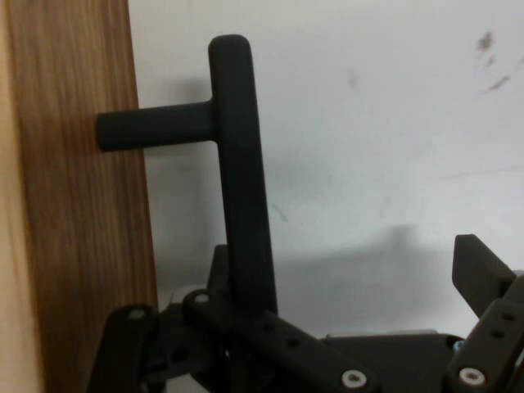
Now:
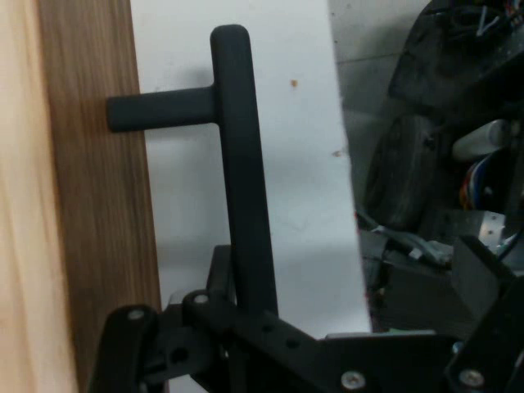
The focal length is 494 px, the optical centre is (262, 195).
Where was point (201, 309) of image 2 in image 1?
on the gripper
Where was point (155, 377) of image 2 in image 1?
on the gripper
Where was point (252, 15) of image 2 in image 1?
out of view
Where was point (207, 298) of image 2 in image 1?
on the gripper
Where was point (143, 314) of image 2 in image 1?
on the gripper
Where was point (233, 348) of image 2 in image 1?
on the gripper
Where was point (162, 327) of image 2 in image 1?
on the gripper
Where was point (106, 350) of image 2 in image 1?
on the gripper
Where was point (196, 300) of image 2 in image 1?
on the gripper
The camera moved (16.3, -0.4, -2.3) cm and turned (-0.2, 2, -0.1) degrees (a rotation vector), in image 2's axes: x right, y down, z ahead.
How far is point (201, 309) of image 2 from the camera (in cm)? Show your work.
Same point in image 1: it moves with the camera, so can't triangulate
Depth by eye ~ 13.0 cm
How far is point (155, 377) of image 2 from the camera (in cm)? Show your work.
Same point in image 1: it moves with the camera, so can't triangulate
Depth by eye ~ 11.9 cm
